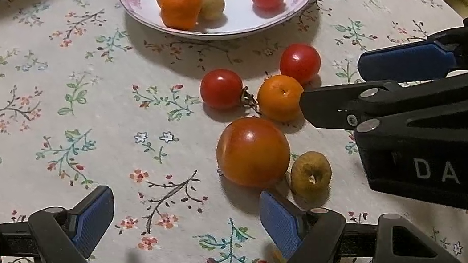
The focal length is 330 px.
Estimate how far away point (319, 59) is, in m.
0.23
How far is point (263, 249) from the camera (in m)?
0.18
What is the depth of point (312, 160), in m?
0.18
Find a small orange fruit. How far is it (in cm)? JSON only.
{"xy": [181, 6], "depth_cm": 24.1}
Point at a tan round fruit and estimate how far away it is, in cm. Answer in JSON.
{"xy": [213, 2], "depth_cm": 26.1}
